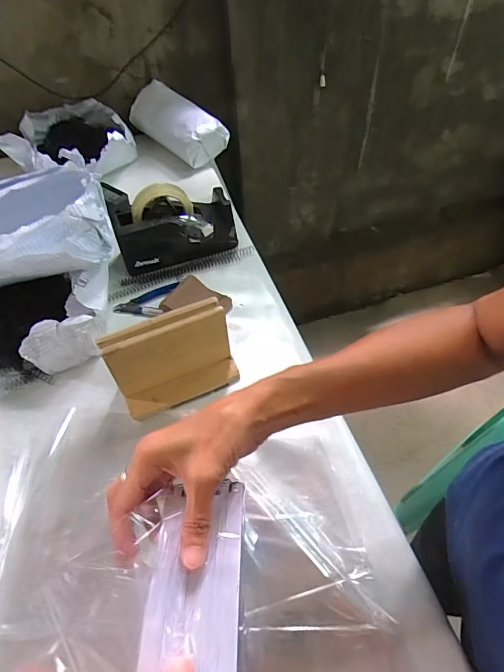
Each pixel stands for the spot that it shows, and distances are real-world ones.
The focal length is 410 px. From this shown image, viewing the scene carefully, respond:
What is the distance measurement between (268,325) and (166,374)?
7.20 inches

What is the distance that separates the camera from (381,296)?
6.012 feet

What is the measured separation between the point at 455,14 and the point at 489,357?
4.472 feet

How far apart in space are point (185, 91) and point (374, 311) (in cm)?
110.3

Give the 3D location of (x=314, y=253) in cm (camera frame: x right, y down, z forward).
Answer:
(24.0, -31.9, 159.4)

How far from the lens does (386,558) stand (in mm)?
445

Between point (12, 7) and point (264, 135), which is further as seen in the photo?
point (264, 135)

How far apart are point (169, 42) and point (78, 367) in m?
0.836

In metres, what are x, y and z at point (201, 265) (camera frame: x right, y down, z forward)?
(-0.090, -0.125, 0.739)

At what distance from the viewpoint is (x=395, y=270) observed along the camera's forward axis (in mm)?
1734

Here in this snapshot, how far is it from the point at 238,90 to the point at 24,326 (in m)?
0.857

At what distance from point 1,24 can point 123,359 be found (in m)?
0.854

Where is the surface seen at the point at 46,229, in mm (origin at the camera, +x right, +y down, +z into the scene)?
(-274, -142, 552)

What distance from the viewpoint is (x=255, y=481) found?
495mm

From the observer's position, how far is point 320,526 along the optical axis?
466 mm

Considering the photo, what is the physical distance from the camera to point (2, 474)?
51.3cm

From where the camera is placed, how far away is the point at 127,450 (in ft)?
1.750

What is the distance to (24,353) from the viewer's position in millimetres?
557

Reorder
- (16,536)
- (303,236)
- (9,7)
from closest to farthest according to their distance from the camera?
(16,536) → (9,7) → (303,236)

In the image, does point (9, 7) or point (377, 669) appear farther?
point (9, 7)

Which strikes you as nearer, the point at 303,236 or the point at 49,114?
the point at 49,114

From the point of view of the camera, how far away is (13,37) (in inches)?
35.16

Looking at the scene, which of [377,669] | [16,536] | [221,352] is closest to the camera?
[377,669]
